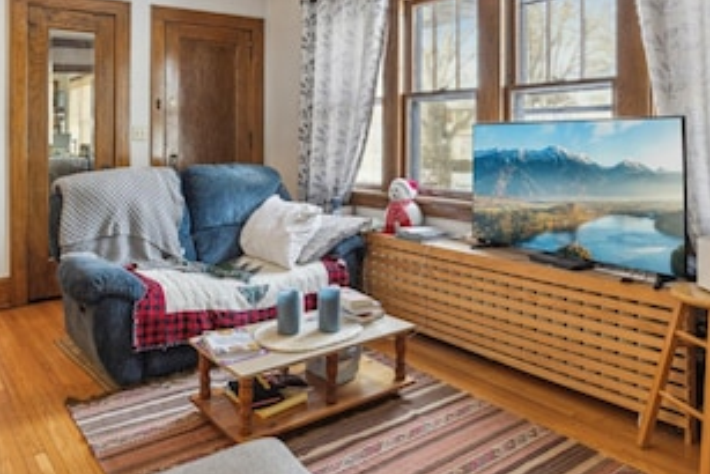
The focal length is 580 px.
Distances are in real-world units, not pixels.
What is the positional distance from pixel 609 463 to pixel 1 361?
2.80 meters

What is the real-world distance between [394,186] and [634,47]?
1.52 meters

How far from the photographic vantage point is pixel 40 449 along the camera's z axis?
7.35ft

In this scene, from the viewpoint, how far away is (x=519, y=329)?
2.92m

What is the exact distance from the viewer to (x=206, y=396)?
2486mm

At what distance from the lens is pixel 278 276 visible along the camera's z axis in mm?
3146

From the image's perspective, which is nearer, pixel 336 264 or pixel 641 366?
pixel 641 366

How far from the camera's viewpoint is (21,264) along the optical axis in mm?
3817

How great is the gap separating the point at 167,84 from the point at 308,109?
3.71 feet

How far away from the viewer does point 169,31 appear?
4213 millimetres

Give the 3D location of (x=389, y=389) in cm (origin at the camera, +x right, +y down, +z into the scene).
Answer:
(13, 62, 266)

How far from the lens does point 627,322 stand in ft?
8.25

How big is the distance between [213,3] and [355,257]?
246cm

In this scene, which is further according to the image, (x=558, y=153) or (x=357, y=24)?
(x=357, y=24)

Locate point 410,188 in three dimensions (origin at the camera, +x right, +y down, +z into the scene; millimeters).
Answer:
(325, -330, 3614)

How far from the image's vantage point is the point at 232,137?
15.6 feet

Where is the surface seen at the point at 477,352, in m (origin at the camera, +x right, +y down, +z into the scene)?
(0.60, 0.55, 3.15)

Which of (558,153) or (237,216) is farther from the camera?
(237,216)

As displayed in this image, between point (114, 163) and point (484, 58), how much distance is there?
2707 mm

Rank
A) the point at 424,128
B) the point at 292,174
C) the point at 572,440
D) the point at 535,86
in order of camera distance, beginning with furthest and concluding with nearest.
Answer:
1. the point at 292,174
2. the point at 424,128
3. the point at 535,86
4. the point at 572,440

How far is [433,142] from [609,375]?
1712 mm

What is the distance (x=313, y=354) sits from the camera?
2313mm

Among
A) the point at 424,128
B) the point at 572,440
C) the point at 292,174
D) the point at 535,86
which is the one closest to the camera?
the point at 572,440
